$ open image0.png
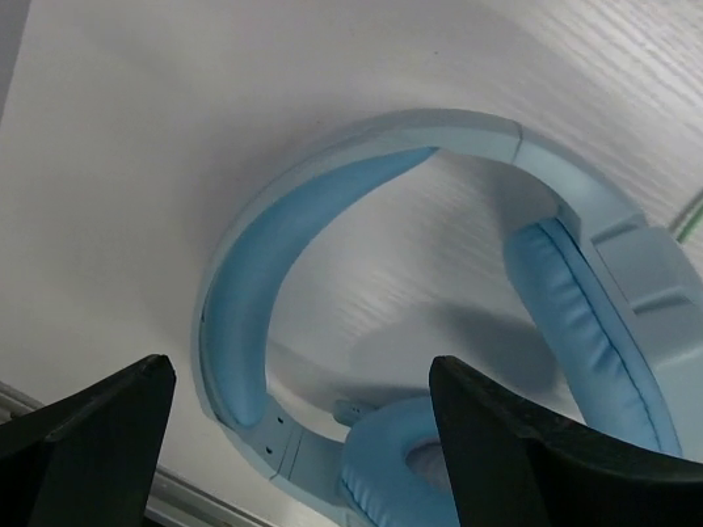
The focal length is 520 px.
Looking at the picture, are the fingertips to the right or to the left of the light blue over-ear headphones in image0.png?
left
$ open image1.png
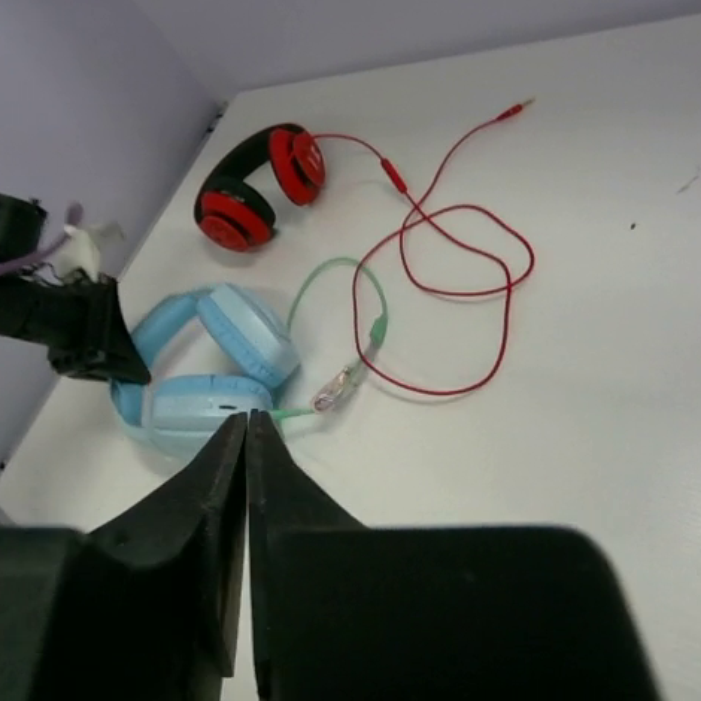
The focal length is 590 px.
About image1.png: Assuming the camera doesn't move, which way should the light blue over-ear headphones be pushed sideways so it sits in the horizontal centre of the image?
right
